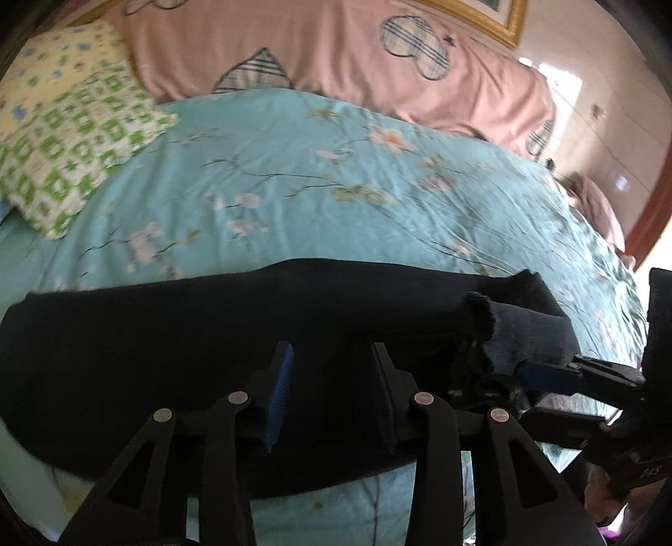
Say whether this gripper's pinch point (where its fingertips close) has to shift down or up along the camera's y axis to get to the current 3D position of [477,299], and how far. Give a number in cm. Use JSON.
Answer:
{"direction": "up", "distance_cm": 2.4}

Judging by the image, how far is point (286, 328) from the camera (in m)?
0.157

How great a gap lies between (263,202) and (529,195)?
0.558 metres

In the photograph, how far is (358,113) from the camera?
1.553 ft

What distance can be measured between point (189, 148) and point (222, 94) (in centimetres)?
19.6

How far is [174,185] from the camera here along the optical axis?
0.884ft

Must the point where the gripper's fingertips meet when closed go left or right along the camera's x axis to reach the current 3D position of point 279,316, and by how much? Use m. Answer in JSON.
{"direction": "left", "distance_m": 0.031}

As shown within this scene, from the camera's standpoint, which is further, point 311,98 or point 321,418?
point 311,98

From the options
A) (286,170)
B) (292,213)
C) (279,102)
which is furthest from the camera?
(279,102)

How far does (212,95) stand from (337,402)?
0.592m

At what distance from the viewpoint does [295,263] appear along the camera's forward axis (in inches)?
7.61

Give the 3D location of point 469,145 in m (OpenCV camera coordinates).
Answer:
(0.361, -0.354, 0.529)

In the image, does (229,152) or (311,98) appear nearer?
(229,152)

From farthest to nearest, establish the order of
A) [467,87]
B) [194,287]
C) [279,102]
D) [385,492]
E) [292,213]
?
[467,87], [279,102], [292,213], [194,287], [385,492]

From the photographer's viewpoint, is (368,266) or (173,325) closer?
(173,325)

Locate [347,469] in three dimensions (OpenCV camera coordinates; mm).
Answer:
(10, 106, 118)

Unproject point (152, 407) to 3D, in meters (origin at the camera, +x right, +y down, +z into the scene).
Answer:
(-0.102, 0.072, 0.109)

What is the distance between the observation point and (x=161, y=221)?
0.230 metres

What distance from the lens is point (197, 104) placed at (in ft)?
1.264

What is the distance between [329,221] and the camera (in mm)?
271

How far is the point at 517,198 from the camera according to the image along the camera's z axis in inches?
15.83

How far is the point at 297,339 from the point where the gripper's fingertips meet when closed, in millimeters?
31

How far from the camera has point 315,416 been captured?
0.132 metres

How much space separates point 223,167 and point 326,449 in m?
0.340

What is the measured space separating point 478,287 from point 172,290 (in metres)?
0.248

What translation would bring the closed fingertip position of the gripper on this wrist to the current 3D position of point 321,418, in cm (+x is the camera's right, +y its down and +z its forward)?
(-0.5, 4.2, 0.1)

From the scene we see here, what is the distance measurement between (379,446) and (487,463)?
9.0 cm
